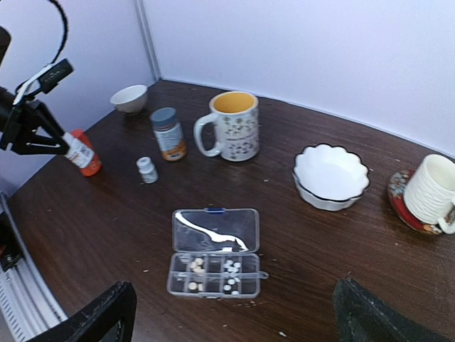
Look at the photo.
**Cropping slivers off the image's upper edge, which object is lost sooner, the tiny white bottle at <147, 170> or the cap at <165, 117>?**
the cap

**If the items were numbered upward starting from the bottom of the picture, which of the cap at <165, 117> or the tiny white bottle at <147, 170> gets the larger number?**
the cap

